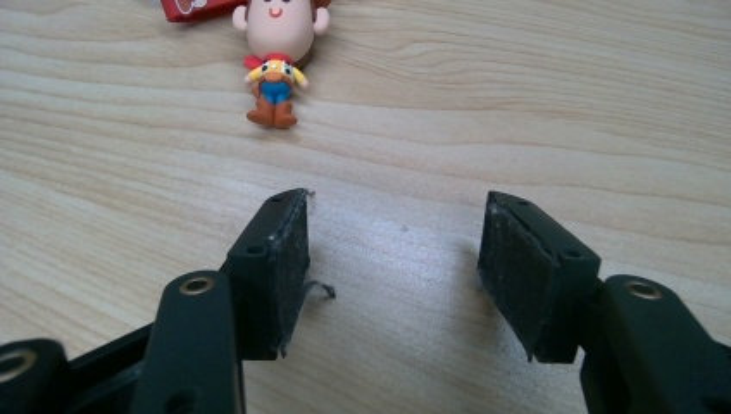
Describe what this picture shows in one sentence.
Two black gripper jaws are open above a pale surface, with a small cowboy-style toy figure and part of a red object near the top edge.

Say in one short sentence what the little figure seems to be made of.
It seems to be made of smooth plastic or vinyl.

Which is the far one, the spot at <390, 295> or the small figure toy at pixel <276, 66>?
The small figure toy at pixel <276, 66>.

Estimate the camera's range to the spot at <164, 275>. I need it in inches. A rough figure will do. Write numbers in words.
Four inches.

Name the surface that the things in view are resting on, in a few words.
A light wood-grain tabletop.

